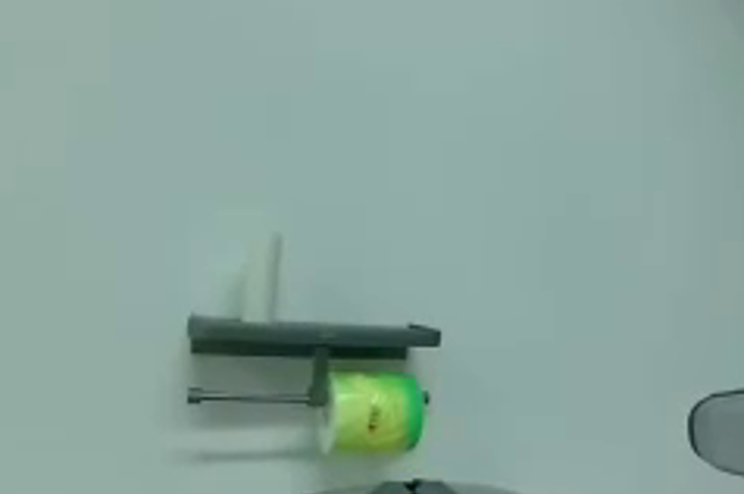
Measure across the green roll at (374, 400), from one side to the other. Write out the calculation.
Physical span ≈ 9.1 cm
Edge pixels: (372, 453), (376, 372)
Span in the image = √((376 - 372)² + (453 - 372)²) = 81 px
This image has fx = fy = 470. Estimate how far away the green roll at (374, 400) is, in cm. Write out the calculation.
Distance = focal length · physical span / span in the image = 470 · 9.1 / 81 = 52.8 cm
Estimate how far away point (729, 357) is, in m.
0.980
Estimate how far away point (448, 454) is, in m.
0.649
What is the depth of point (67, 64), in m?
0.490
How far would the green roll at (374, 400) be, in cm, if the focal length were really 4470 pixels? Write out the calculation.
Distance = focal length · physical span / span in the image = 4470 · 9.1 / 81 = 502.2 cm
